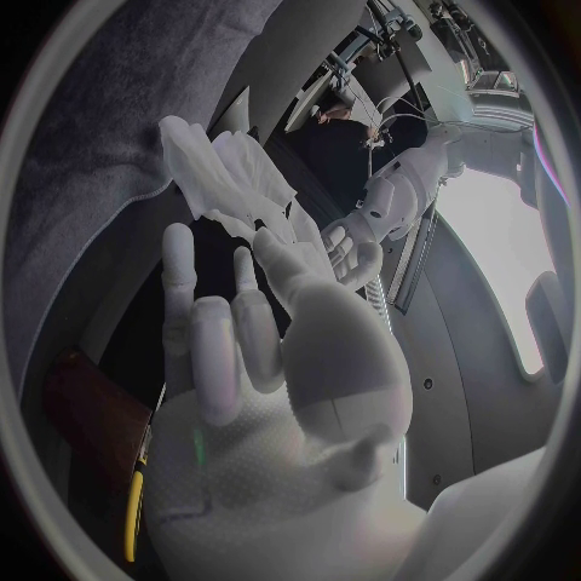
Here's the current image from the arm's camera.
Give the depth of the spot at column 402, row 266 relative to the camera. 25.1 inches.
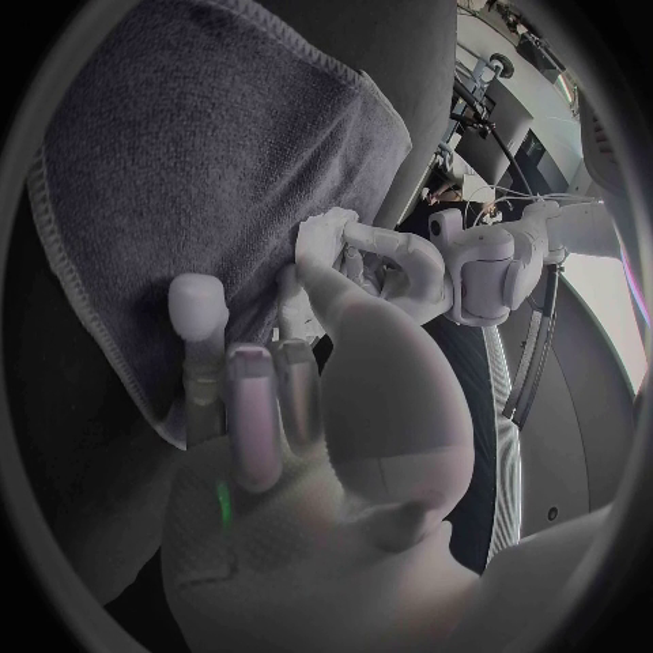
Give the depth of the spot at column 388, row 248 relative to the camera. 6.7 inches.
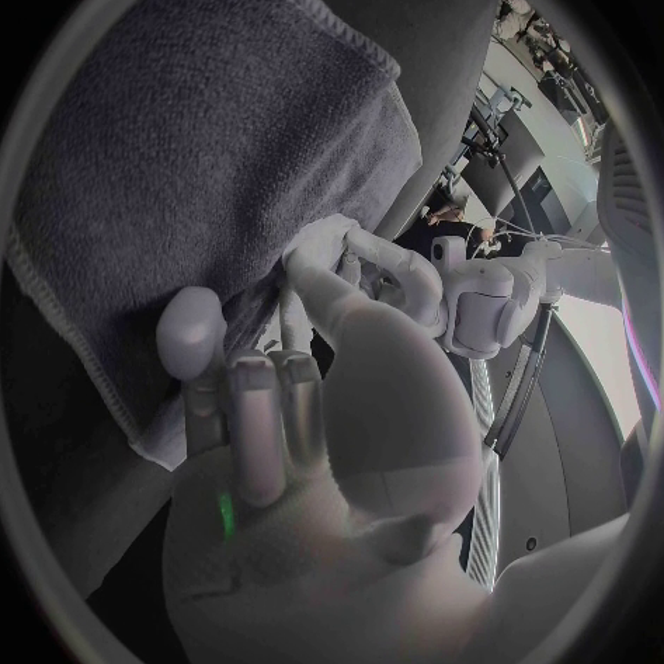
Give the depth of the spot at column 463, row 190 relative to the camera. 36.0 inches.
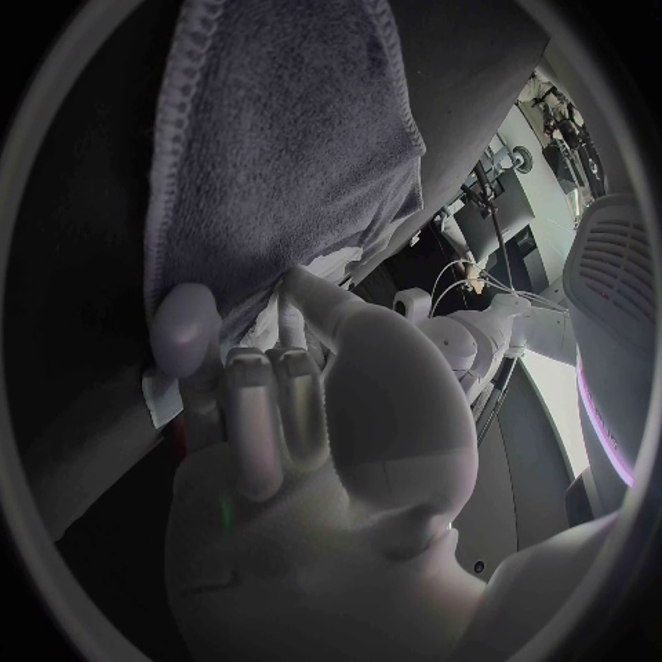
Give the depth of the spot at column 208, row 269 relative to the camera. 2.5 inches.
